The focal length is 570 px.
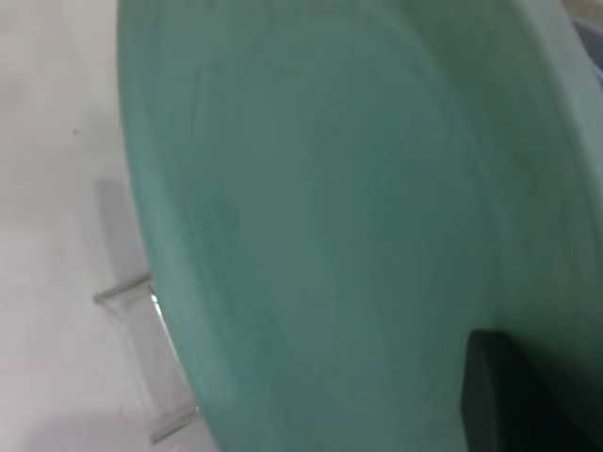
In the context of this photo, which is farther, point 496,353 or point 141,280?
point 141,280

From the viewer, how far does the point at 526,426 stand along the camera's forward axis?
0.291ft

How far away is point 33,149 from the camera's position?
0.342 m

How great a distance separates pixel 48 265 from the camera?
328mm

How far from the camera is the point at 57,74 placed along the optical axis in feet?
1.181

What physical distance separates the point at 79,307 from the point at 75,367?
33 mm

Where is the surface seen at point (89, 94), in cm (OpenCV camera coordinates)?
(-13.0, -8.6, 36.5)

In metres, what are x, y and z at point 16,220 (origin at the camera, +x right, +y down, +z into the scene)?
(-0.158, -0.006, 0.327)

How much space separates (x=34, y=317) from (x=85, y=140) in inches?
4.38

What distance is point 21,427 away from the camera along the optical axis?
0.301 m

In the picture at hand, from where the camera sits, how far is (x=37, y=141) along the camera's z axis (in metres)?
0.344

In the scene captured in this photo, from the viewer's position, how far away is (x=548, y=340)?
11.0 centimetres

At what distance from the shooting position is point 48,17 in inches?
14.46

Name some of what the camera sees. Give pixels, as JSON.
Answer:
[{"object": "green plate", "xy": [320, 217]}]

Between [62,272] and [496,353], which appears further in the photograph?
[62,272]

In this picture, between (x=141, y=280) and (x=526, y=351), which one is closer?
(x=526, y=351)

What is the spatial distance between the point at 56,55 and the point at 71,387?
0.204 m

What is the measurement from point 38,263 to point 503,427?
0.973 ft
